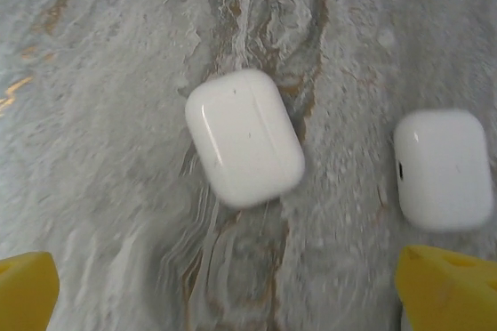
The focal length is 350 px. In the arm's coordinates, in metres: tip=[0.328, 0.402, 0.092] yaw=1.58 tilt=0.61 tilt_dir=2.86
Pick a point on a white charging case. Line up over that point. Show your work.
White charging case: pixel (441, 154)
Going straight down, the gripper lands at: (196, 229)
Error right in the image ≈ 0.115 m
Error up in the image ≈ 0.033 m
Image right, in the arm's axes = (cos(yaw), sin(yaw)) = (cos(1.58), sin(1.58)) = (-0.009, 1.000)
Image up, in the arm's axes = (-sin(yaw), cos(yaw)) = (-1.000, -0.009)
Move = error right × image right + error up × image up = 0.115 × (-0.009, 1.000) + 0.033 × (-1.000, -0.009) = (-0.034, 0.115) m
Target = tip + move = (0.328, 0.402) + (-0.034, 0.115) = (0.294, 0.517) m
Distance to move = √((-0.034)² + 0.115²) = 0.120 m
Already lined up (within 0.02 m)? 0.120 ≥ 0.02, so no
